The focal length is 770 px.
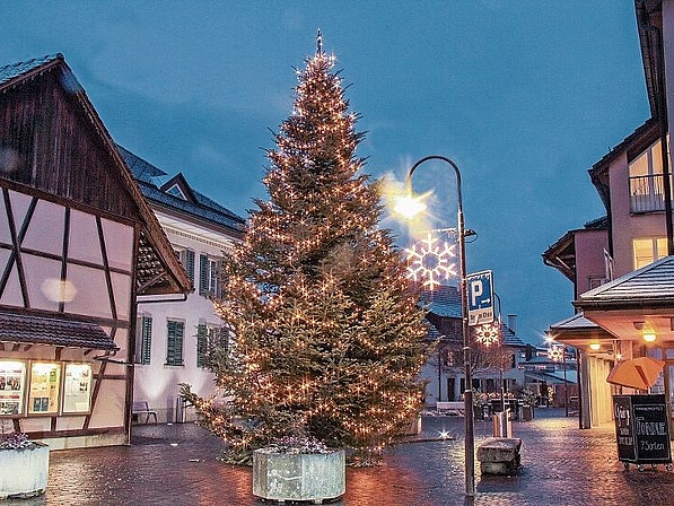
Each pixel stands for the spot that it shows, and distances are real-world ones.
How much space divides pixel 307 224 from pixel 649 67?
973 cm

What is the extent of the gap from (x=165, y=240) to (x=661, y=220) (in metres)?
15.4

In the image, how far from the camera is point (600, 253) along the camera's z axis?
97.3 feet

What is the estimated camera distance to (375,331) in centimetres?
1566

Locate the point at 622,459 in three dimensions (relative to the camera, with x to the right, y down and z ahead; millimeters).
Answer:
(5698, 4110, 15446)

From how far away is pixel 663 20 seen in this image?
16.2m

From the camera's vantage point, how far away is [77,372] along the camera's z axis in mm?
18769

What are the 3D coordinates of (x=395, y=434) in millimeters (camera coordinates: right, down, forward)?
(1223, 3776, 16091)

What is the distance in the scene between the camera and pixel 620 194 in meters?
25.1

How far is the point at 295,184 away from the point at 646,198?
1334 centimetres

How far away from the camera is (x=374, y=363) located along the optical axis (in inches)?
610

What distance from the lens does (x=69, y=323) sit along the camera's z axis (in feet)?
59.7

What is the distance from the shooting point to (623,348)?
22.4 meters

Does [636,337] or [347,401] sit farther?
[636,337]

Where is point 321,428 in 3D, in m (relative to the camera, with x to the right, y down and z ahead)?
(-0.32, 3.53, 15.50)

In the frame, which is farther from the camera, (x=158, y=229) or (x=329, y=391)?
(x=158, y=229)

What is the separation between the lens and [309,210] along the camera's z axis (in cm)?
1665

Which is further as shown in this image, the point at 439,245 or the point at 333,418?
the point at 333,418

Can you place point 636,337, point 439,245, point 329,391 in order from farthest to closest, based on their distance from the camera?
1. point 636,337
2. point 329,391
3. point 439,245

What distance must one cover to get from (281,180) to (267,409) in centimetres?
508

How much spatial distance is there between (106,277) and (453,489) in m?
11.3

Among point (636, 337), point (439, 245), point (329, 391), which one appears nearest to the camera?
point (439, 245)

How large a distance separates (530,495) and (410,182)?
520cm
